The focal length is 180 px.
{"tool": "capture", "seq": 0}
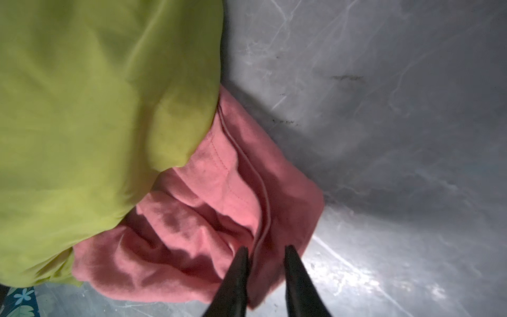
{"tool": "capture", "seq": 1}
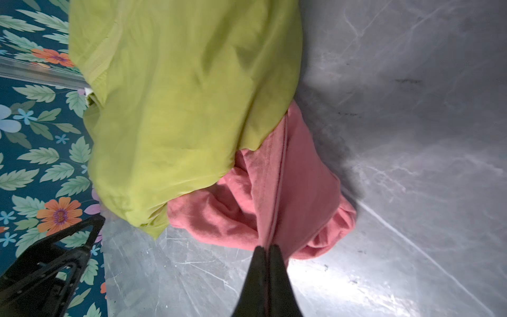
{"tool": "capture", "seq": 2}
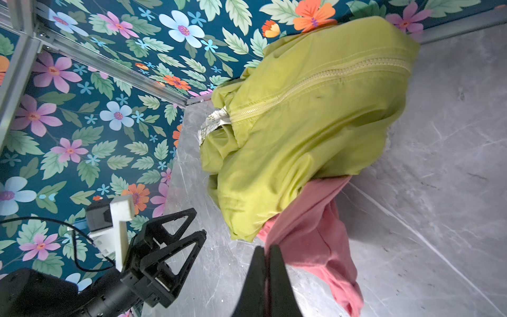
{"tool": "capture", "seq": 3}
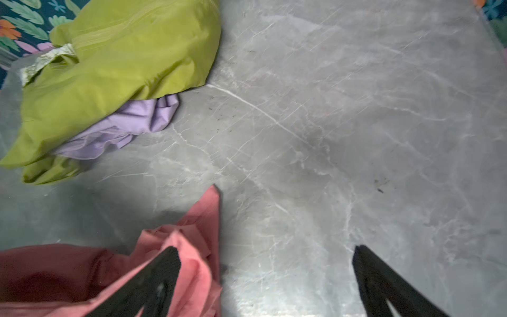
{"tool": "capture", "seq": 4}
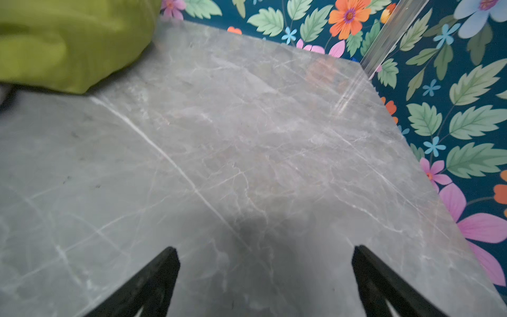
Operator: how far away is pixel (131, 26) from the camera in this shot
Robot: Measured from the camera, pixel (131, 26) is 207 mm away.
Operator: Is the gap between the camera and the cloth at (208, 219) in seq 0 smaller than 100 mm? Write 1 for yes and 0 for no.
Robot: 0
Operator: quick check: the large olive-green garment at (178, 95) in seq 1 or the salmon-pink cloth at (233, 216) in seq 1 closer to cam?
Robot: Of the two, the large olive-green garment at (178, 95) in seq 1 and the salmon-pink cloth at (233, 216) in seq 1, the one nearest the camera is the large olive-green garment.
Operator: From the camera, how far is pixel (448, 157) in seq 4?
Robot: Along the camera's viewing axis, pixel (448, 157) in seq 4 is 296 mm out.
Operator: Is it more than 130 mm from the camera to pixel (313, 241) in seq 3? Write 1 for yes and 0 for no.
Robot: 1
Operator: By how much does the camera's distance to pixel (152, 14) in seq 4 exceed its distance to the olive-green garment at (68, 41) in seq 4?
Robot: The difference in camera distance, pixel (152, 14) in seq 4 minus the olive-green garment at (68, 41) in seq 4, is 78 mm.
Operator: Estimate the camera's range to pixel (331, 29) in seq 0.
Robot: The camera sees pixel (331, 29) in seq 0 at a depth of 102 mm.
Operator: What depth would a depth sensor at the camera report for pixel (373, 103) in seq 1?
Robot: The camera is separated from pixel (373, 103) in seq 1 by 142 mm.
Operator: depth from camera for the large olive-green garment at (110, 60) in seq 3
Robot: Along the camera's viewing axis, the large olive-green garment at (110, 60) in seq 3 is 254 mm out.
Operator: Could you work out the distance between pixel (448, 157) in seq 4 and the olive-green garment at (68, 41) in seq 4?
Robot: The direct distance between pixel (448, 157) in seq 4 and the olive-green garment at (68, 41) in seq 4 works out to 510 mm.
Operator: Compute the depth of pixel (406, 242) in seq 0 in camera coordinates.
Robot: In camera coordinates, pixel (406, 242) in seq 0 has a depth of 98 mm.
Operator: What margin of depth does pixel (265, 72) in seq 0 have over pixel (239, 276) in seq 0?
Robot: Subtracting the depth of pixel (239, 276) in seq 0 from that of pixel (265, 72) in seq 0 gives 50 mm.
